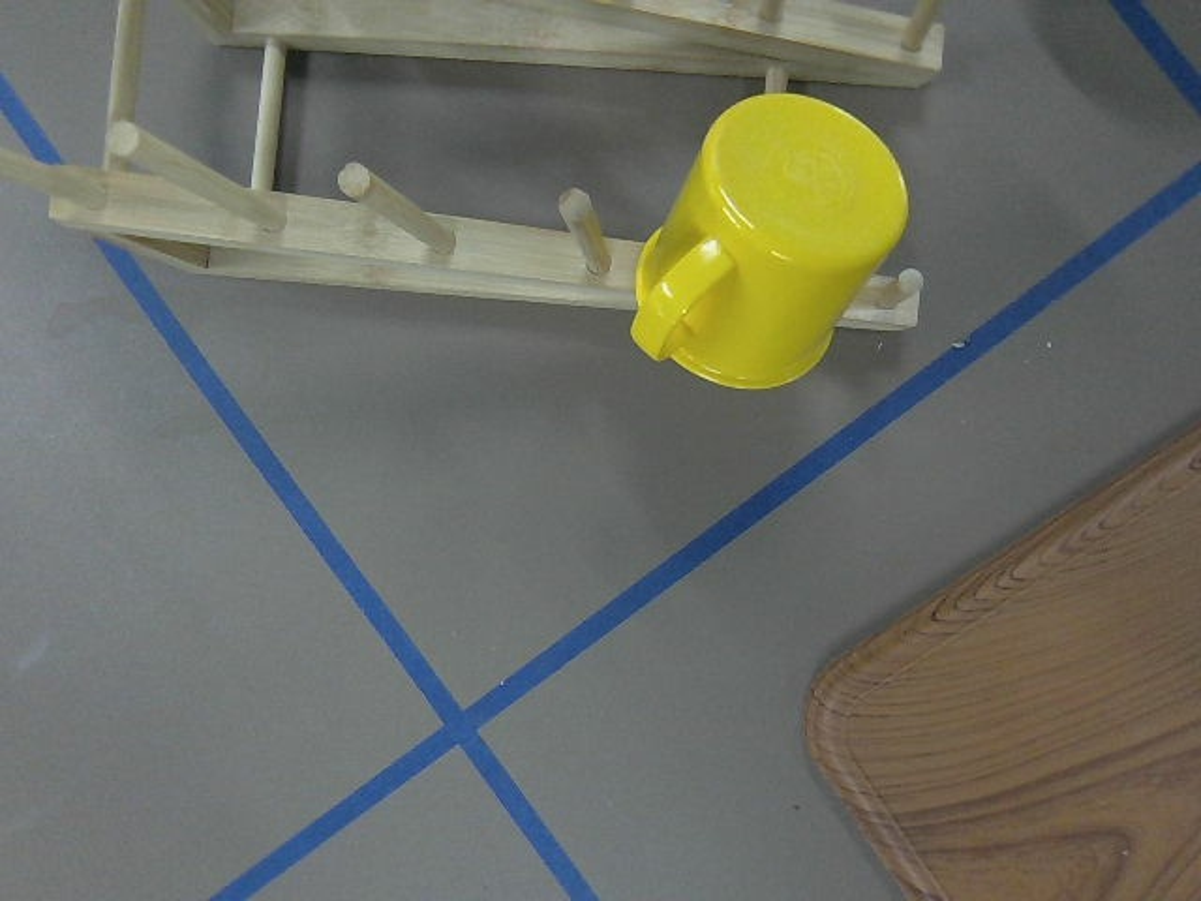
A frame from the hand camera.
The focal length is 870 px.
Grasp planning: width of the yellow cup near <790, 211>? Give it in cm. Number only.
6.2
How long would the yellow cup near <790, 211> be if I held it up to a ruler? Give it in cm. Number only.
9.3
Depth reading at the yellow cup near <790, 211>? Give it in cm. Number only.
25.3
